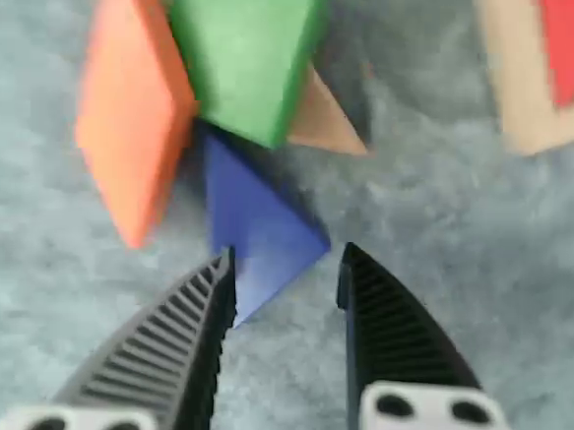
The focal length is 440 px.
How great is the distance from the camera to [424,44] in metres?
0.113

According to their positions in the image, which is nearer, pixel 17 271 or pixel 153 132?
pixel 153 132

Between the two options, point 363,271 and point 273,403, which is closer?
point 363,271

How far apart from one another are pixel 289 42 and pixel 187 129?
0.033m

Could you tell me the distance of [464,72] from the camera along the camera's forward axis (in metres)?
0.116

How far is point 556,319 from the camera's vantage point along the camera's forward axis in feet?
0.480

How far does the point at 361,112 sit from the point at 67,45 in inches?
3.02

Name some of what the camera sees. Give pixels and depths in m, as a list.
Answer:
- dark blue triangle (258, 230): 0.120 m
- orange parallelogram (130, 103): 0.102 m
- small tan triangle (327, 124): 0.111 m
- green square (244, 54): 0.097 m

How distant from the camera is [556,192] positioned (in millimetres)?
128

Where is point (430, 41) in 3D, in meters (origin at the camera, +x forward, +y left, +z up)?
(0.113, -0.036, 0.044)

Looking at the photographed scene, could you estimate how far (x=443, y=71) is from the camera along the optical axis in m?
0.116

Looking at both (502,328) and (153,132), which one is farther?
(502,328)

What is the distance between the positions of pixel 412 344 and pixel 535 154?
6.9cm

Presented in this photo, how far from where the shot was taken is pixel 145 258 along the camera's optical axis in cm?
13.4

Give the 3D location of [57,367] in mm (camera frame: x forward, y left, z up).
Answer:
(149, 77, -51)

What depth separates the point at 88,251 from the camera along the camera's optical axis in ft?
0.437

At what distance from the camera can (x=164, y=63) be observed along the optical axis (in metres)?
0.096

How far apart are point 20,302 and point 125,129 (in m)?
0.074
